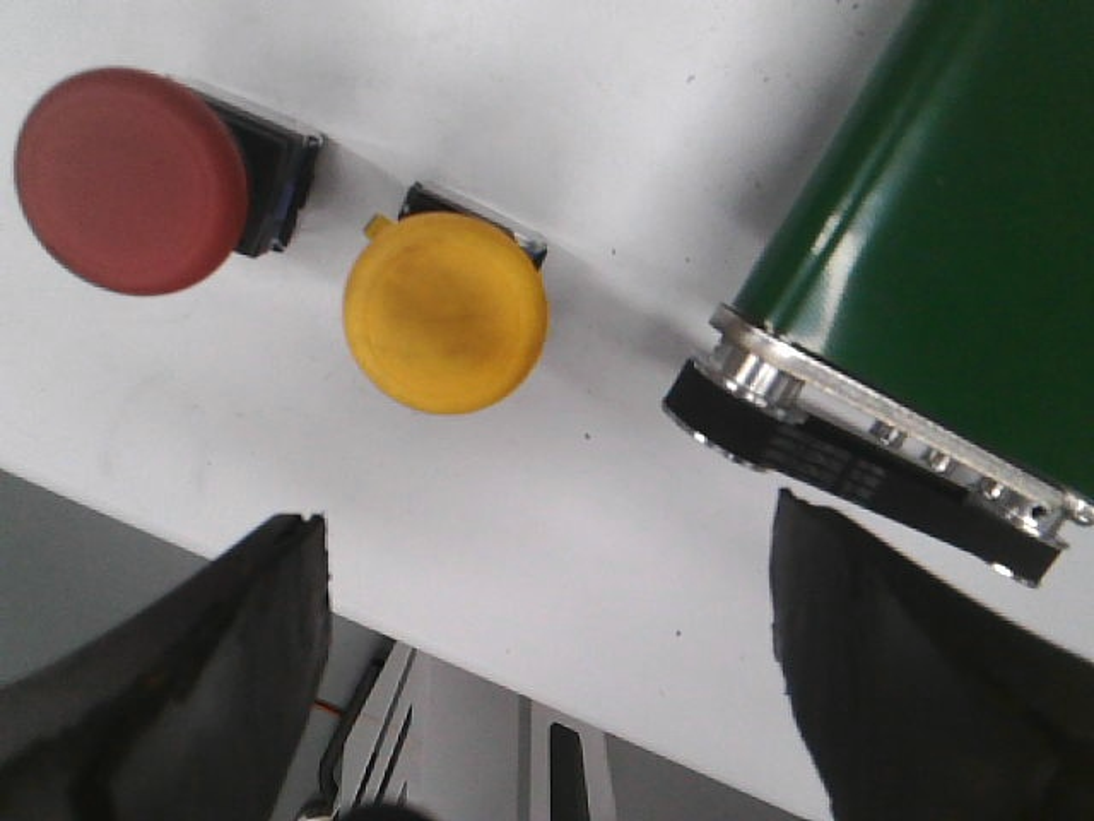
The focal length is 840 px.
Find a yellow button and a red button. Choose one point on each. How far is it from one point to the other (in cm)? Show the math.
Yellow button: pixel (447, 300), depth ≈ 15.6 cm
Red button: pixel (130, 171), depth ≈ 14.6 cm
Offset across the image ≈ 5.7 cm
Depth offset = 15.6 − 14.6 = 1.0 cm
Straight-line distance = √(offset across the image² + depth offset²) = √(5.7² + 1.0²) = 5.8 cm
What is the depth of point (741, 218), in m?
0.230
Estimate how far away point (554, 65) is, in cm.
21.6
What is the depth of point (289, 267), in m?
0.227
